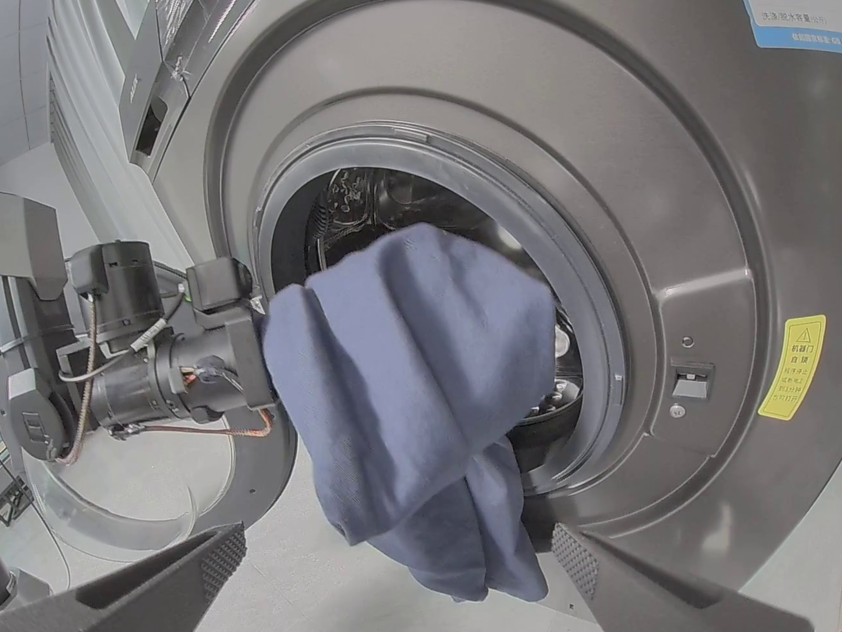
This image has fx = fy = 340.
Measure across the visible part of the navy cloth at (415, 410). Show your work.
Physical size: about 12.2 cm
Endpoints: (284, 406), (524, 415)
Size in the image = sqrt((524 - 284)^2 + (415 - 406)^2) = 240 px
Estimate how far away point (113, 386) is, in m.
0.18
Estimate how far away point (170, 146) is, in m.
0.26
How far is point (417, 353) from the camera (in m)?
0.15
